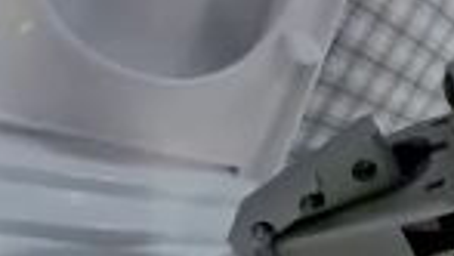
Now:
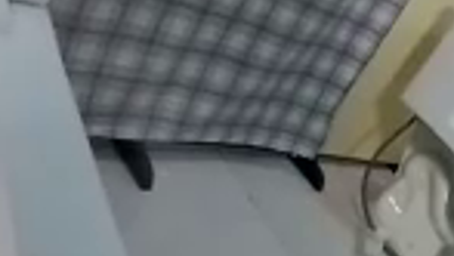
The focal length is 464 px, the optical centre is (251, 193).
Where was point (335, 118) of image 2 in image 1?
hidden
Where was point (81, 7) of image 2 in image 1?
hidden
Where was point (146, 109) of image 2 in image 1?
hidden
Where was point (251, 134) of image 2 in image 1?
hidden
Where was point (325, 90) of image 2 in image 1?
hidden
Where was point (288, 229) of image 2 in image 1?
out of view
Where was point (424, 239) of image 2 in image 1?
out of view
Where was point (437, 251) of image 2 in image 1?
out of view
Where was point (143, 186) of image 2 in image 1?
out of view
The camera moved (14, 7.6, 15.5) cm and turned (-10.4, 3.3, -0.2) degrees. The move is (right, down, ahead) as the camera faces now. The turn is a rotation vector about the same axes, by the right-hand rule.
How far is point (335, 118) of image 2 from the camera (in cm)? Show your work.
Same point in image 1: hidden, so can't triangulate
Depth by eye ≈ 125.4 cm
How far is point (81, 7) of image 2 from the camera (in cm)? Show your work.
Same point in image 1: hidden, so can't triangulate
Depth by eye ≈ 67.8 cm
